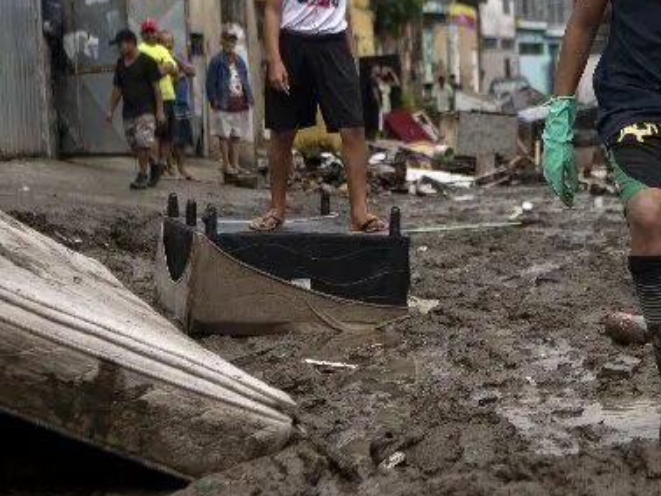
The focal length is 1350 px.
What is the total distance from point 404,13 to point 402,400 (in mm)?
30617

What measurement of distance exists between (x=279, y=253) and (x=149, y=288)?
1.30m

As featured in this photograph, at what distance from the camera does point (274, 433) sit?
318 centimetres

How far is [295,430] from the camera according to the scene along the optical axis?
3265mm

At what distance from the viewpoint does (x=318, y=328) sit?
489cm

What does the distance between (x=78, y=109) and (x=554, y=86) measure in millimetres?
14466

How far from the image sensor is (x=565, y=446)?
3481 mm

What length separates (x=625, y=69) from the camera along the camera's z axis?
3453 millimetres

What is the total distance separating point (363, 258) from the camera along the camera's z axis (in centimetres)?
503

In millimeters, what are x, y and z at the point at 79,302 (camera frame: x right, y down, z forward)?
(-570, 125, 3239)

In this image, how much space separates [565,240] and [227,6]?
10890 mm

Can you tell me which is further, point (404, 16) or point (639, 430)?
point (404, 16)

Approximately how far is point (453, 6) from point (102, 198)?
3296 cm

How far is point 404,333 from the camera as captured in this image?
4915mm

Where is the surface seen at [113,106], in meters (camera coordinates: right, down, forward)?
(-2.34, -1.56, 15.27)

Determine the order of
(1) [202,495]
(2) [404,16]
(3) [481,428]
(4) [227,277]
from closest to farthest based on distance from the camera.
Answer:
(1) [202,495] → (3) [481,428] → (4) [227,277] → (2) [404,16]

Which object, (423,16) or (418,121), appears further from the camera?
(423,16)

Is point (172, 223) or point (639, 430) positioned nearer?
point (639, 430)

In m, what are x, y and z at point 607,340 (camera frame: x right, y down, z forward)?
(1.02, 0.34, 4.88)

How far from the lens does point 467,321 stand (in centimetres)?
525

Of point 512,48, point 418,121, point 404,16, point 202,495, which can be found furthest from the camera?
point 512,48

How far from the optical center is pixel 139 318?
3.57 metres

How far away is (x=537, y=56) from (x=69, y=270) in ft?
175
